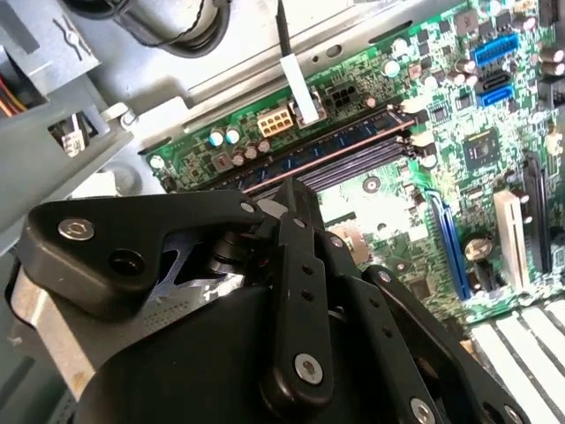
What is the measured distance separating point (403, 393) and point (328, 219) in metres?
0.182

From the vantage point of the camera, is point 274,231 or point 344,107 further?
point 344,107

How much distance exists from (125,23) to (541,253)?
0.311m

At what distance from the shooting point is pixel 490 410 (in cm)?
7.8

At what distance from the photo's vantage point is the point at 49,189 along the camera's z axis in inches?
5.56

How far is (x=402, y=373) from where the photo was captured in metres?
0.071

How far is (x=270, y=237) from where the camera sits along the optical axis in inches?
4.45

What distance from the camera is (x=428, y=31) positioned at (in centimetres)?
18.9

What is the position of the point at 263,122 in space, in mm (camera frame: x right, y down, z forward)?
(-10, -51, 201)

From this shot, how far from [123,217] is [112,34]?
0.166 m

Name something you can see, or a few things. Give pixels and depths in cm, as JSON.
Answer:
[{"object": "green motherboard", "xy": [459, 116], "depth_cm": 21.2}, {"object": "slim dark ram", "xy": [340, 146], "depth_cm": 18.5}]

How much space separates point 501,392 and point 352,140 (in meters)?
0.130

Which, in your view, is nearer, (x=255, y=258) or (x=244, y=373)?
(x=244, y=373)

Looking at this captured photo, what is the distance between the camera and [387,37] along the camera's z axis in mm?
198

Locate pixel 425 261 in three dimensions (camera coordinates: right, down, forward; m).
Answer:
(0.110, 0.039, 0.266)

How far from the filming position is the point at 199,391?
5.7 centimetres

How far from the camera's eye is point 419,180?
23.2 centimetres

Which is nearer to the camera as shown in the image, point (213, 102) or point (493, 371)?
point (213, 102)
